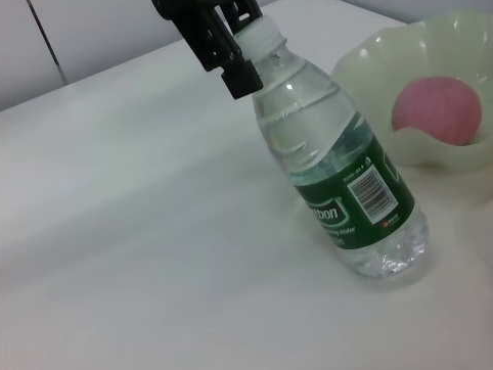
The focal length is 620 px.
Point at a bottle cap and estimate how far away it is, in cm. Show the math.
Pixel: (260, 39)
Endpoints: (242, 51), (277, 26)
Apparent size = √((277 − 242)² + (51 − 26)²) = 43 px
True size ≈ 2.5 cm
Depth = focal length × true size ÷ apparent size = 620 × 2.5 ÷ 43 = 36.0 cm
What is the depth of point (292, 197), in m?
0.512
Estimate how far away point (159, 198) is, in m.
0.560
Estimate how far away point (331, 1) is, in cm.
86.4
